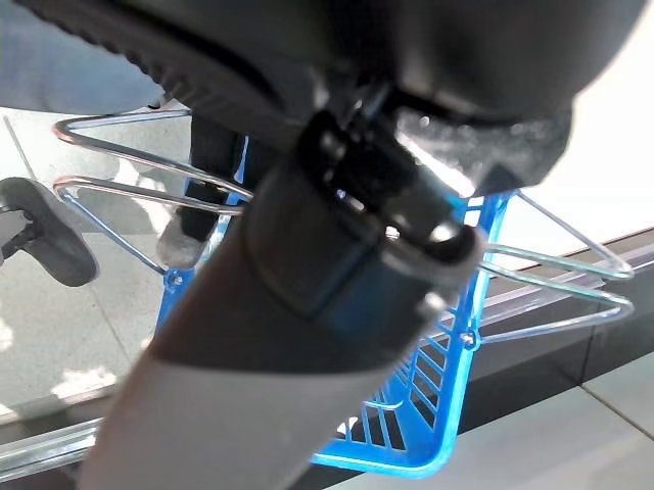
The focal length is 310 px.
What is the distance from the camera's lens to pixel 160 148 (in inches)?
18.09

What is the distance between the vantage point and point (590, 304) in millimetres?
650

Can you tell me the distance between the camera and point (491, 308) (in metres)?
0.614

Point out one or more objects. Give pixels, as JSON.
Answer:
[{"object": "handle", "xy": [129, 190]}]

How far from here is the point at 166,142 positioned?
46.0 cm

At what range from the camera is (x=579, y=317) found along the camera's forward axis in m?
0.653
